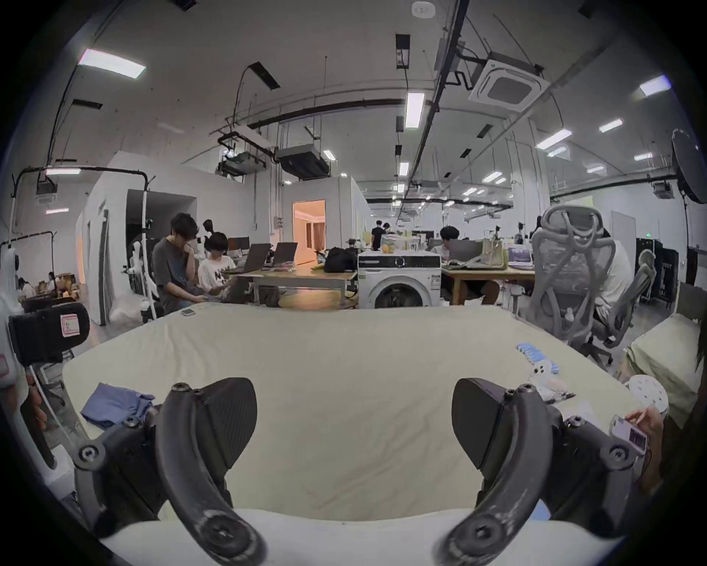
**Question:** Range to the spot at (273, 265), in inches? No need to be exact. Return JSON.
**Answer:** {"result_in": 64}

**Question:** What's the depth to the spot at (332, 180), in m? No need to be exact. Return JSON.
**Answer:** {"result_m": 6.03}

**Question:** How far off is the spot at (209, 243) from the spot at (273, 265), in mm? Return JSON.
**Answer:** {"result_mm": 866}

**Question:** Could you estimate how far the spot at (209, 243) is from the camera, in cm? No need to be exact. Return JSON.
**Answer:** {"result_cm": 178}

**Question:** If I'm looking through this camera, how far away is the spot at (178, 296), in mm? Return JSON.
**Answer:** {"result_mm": 1244}

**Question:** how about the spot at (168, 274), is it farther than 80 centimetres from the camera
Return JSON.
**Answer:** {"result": true}

